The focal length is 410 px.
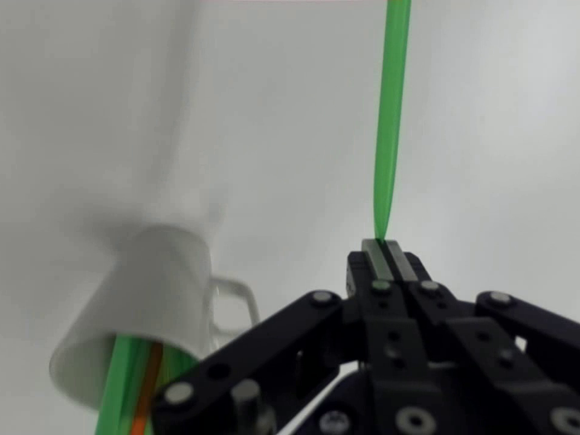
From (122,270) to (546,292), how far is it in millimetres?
348

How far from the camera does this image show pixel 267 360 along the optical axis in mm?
95

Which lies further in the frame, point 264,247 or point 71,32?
point 264,247

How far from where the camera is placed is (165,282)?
246mm

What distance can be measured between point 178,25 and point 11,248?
0.205 meters

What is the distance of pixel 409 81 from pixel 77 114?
0.650 ft

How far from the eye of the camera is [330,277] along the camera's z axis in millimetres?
338

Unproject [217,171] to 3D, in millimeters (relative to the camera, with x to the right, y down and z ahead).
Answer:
(-48, -30, 275)

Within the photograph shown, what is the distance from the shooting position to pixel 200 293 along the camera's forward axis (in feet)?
0.866

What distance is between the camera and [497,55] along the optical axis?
0.784 feet

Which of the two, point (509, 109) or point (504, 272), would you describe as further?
point (504, 272)

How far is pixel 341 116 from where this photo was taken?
257 mm

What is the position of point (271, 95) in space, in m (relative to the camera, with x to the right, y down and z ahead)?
(-0.011, -0.073, 0.247)

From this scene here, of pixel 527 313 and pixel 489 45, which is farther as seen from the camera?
pixel 489 45

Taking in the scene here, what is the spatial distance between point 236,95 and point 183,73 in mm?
31

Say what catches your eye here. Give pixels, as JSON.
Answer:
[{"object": "green straw", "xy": [391, 120]}]

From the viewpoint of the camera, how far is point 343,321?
0.117 meters

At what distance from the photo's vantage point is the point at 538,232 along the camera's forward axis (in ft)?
1.052
